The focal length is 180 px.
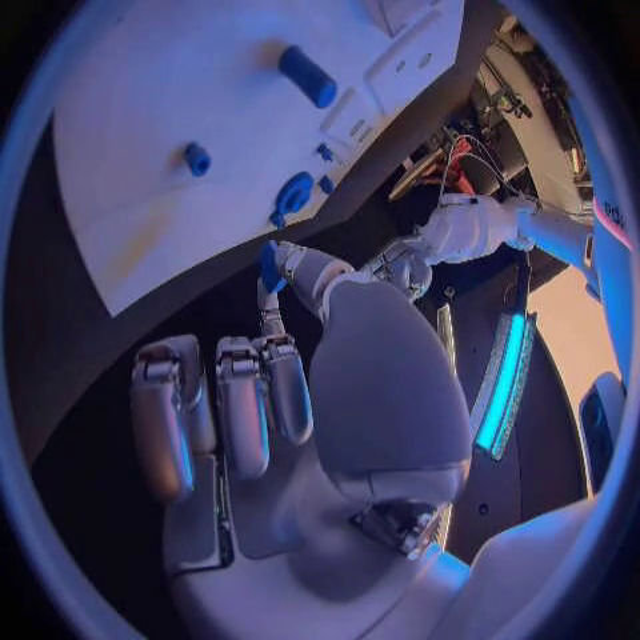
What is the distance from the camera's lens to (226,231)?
7.54 inches

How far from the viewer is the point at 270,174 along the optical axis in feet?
0.543

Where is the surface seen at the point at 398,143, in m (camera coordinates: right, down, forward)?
(0.197, -0.335, 0.320)

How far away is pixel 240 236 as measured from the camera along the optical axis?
230 millimetres

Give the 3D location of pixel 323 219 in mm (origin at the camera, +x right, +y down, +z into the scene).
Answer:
(24, -230, 483)

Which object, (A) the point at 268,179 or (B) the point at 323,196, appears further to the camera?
(B) the point at 323,196

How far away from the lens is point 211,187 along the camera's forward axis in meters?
0.119

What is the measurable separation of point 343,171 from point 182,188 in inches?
11.13

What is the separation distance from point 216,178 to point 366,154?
29.2cm

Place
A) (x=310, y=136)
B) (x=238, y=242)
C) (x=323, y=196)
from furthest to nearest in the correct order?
1. (x=323, y=196)
2. (x=238, y=242)
3. (x=310, y=136)

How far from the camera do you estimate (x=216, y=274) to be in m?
0.267

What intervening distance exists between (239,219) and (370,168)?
344mm

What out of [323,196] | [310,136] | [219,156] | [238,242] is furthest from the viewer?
[323,196]

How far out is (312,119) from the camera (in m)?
0.132

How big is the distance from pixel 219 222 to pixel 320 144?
0.140 m

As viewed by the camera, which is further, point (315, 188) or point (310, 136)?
point (315, 188)

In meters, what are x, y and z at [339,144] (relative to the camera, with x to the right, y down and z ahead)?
(0.034, -0.194, 0.202)

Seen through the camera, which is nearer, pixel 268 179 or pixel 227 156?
pixel 227 156

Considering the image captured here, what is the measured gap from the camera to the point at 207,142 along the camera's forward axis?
82 millimetres

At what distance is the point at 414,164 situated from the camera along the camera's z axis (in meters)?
1.129

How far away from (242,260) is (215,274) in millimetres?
60

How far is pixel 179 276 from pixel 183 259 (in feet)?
0.116

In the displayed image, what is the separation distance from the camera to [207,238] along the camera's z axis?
0.171 m
